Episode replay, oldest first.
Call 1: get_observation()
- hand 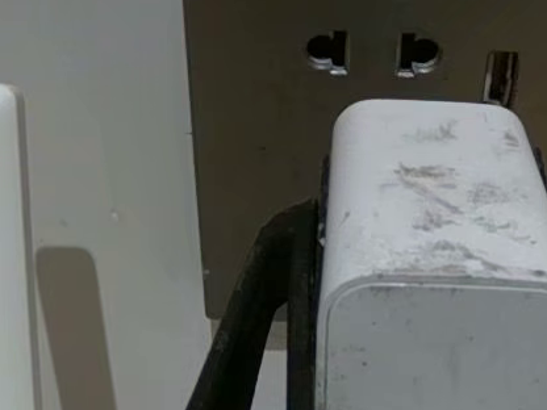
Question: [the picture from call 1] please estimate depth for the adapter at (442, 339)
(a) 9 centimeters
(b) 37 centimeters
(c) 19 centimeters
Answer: a

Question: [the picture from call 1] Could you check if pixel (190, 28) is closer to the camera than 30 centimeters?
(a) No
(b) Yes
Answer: b

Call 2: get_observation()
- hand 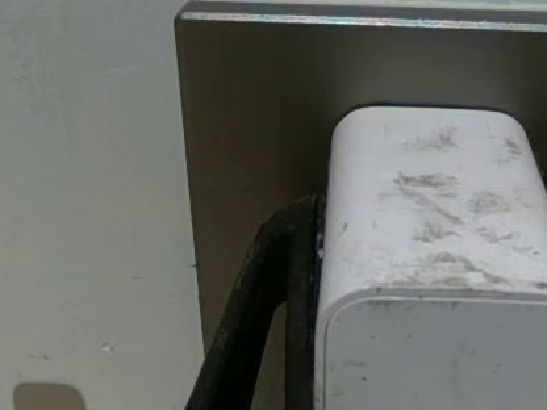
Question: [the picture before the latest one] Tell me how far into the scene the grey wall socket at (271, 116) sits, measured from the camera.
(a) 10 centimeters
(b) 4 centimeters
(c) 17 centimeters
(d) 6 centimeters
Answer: c

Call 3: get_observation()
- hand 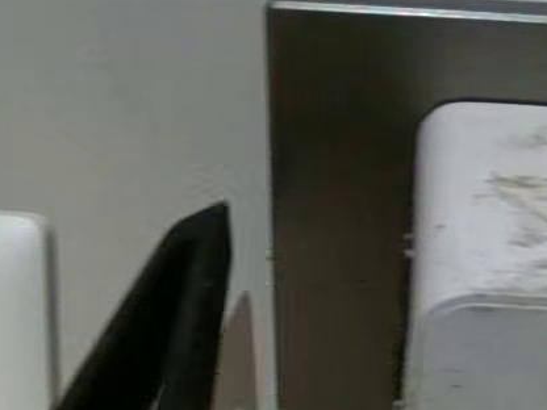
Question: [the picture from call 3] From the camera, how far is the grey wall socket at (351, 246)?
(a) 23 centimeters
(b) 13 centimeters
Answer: b

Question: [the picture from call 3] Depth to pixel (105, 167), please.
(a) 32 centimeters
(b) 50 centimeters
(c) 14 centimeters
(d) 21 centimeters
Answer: c

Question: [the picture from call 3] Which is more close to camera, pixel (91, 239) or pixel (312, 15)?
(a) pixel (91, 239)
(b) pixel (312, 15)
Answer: b

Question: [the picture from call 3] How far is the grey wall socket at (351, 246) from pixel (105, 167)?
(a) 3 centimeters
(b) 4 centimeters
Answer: b

